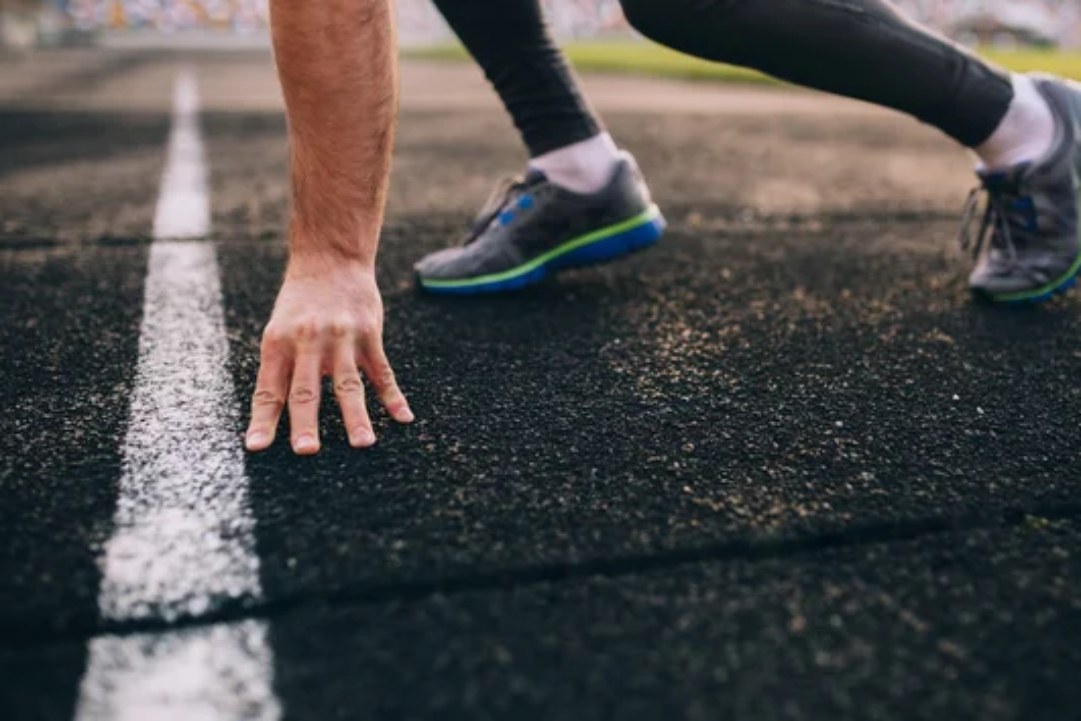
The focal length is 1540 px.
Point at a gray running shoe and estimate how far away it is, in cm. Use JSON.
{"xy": [546, 233], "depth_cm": 171.4}
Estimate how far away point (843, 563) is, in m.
1.137
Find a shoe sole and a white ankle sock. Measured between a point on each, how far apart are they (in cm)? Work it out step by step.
Shoe sole: at (564, 257), depth ≈ 173.2 cm
White ankle sock: at (1020, 129), depth ≈ 161.2 cm
Gap in the image plane ≈ 49.9 cm
Depth gap = 173.2 - 161.2 = 12.0 cm
Total distance = √(gap in the image plane² + depth gap²) = √(49.9² + 12.0²) = 51.3 cm
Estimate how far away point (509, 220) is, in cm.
171.3
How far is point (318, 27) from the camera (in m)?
1.280
